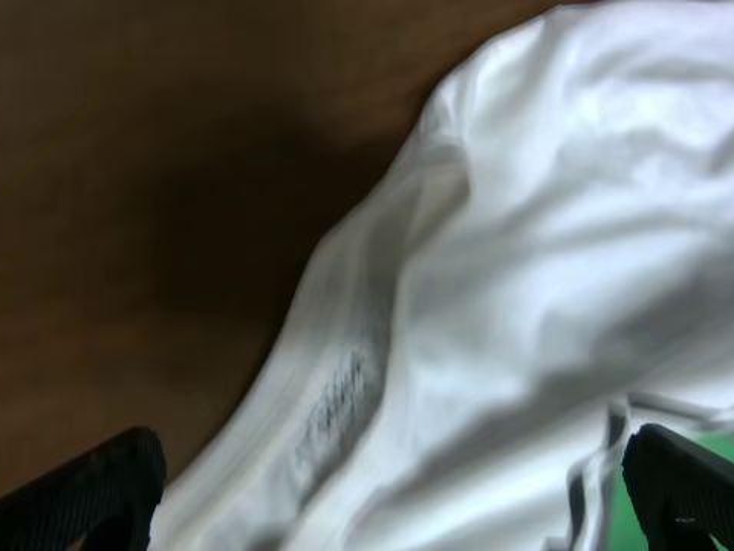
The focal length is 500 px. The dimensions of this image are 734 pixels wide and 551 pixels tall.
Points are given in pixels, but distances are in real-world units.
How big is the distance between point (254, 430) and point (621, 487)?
5.91 inches

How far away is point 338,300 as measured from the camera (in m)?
0.20

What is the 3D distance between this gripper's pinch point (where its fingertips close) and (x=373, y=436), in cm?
10.4

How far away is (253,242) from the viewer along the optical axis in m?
0.20

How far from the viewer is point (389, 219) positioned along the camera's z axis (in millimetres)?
208

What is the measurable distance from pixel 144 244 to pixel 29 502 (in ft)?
0.48

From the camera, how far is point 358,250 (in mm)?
205

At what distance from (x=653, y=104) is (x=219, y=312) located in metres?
0.21

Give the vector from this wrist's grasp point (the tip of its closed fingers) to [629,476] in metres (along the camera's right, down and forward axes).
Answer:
(0.046, 0.005, -0.002)

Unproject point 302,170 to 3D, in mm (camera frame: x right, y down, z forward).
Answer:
(-27, -43, 208)

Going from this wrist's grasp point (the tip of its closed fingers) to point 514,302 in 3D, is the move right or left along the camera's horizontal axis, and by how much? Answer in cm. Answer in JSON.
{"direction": "right", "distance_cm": 5.7}

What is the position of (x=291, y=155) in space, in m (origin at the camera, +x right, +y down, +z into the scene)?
(-0.031, -0.050, 0.209)

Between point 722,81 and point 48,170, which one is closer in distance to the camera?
point 48,170

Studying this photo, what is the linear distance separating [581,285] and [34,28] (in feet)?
0.82

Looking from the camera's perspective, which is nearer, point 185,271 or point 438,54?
point 185,271

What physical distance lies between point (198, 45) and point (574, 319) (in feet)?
0.65

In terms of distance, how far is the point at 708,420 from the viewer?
0.20 metres

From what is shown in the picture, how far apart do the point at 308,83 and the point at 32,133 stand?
11.1 cm

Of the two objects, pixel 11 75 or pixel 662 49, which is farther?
pixel 662 49

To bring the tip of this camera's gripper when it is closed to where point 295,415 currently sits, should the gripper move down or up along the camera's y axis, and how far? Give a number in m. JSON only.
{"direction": "down", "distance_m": 0.020}

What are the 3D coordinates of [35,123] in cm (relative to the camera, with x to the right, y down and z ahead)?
(-13.1, -6.1, 20.4)

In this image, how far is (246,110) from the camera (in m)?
0.21

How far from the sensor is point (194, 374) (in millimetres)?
194

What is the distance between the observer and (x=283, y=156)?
209mm

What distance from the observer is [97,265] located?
7.78 inches
